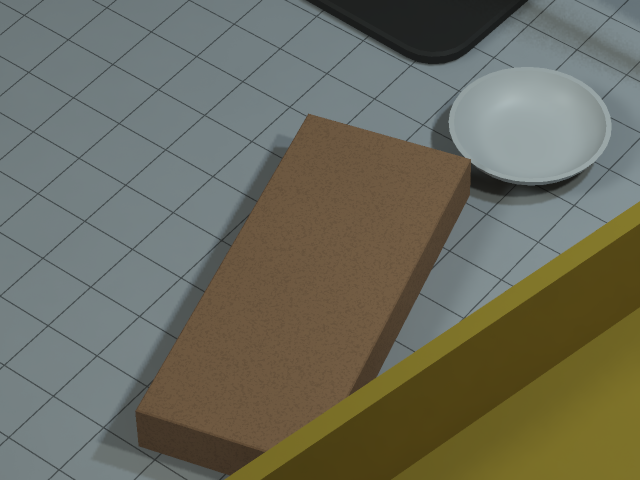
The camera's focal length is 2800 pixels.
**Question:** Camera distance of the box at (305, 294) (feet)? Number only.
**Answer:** 4.9

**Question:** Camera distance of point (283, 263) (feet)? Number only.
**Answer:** 5.0

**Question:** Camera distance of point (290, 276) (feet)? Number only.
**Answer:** 4.9

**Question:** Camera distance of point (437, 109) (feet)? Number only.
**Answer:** 5.4

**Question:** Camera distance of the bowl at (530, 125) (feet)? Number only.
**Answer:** 5.3

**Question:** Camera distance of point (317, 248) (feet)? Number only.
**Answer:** 5.0

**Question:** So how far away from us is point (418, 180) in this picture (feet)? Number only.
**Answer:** 5.1

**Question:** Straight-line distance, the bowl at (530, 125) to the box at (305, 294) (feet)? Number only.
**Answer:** 0.7

